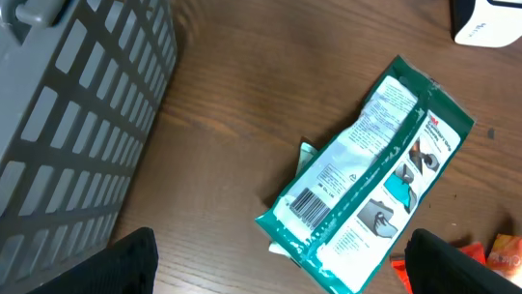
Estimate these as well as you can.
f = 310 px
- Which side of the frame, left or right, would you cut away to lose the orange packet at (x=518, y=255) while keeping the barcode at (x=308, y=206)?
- right
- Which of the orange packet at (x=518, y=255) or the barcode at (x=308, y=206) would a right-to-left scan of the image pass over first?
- the orange packet
